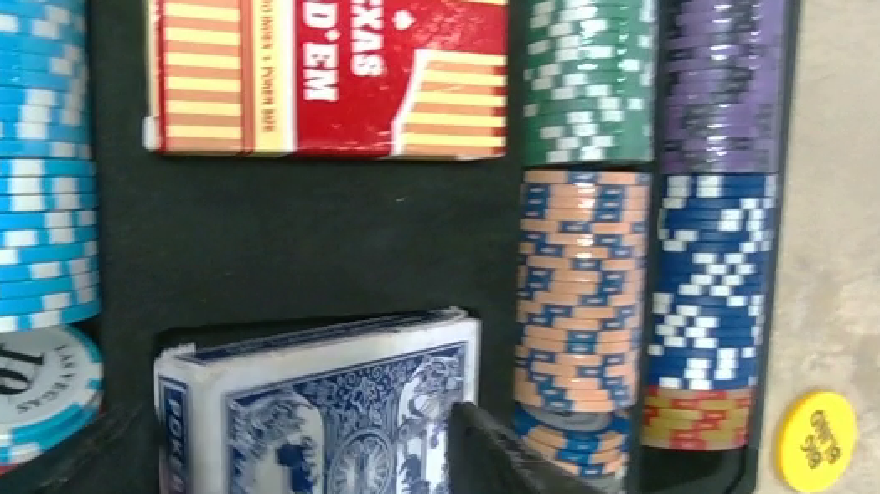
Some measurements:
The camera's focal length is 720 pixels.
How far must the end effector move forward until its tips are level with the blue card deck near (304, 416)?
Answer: 0.006 m
